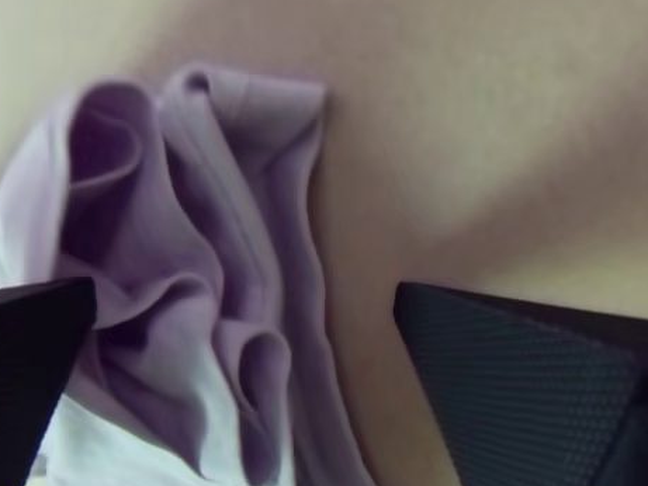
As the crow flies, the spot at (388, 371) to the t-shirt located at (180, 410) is 6 centimeters.
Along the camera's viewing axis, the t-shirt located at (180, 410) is 11 centimeters out.
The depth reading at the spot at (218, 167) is 10 centimeters.
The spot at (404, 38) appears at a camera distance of 11 centimeters.
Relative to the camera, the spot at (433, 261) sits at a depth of 12 centimeters.
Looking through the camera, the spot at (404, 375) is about 14 centimeters away.
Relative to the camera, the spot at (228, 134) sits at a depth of 11 centimeters.
